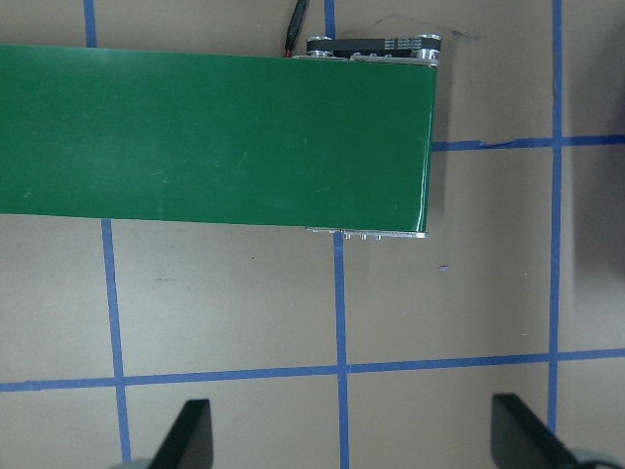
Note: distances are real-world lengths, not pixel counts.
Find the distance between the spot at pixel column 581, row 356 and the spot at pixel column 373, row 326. 24.6 centimetres
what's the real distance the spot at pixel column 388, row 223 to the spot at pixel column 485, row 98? 18.7 centimetres
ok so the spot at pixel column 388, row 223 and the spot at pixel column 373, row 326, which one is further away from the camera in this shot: the spot at pixel column 373, row 326
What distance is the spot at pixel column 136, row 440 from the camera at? 52.0 centimetres
